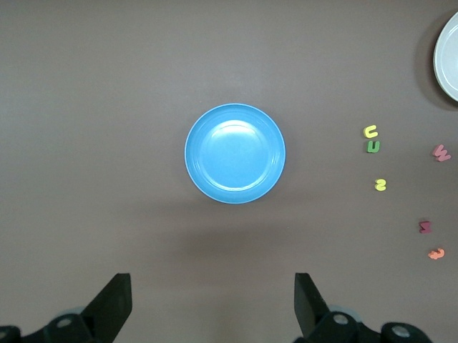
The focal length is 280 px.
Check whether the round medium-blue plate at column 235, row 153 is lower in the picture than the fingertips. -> No.
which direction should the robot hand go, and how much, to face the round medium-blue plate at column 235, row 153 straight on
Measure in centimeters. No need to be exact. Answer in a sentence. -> The in-plane displacement between the gripper axis and the round medium-blue plate amounts to 2 centimetres to the right and 7 centimetres up.
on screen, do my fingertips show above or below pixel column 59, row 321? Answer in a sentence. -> In the image, the fingertips are above pixel column 59, row 321.
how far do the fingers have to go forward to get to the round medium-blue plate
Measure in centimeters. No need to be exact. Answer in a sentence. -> Ignoring sideways offset, the round medium-blue plate is ahead of the fingertips along the gripper's axis by 41 centimetres.
